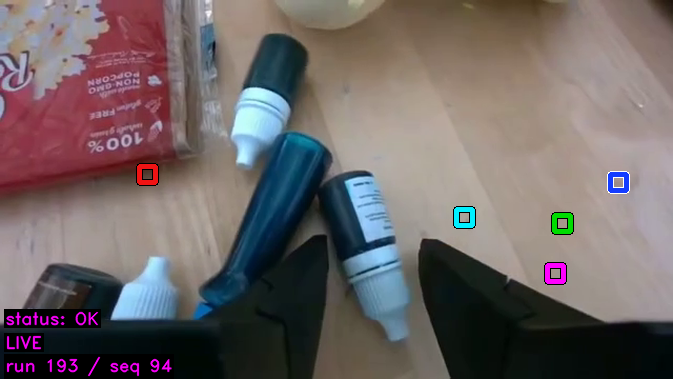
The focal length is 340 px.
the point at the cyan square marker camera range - 0.12 meters.
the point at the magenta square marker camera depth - 0.11 meters.
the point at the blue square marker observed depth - 0.13 meters.
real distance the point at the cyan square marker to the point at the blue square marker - 0.06 meters.
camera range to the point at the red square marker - 0.12 meters.
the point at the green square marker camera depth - 0.12 meters.
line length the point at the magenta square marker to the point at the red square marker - 0.14 meters.
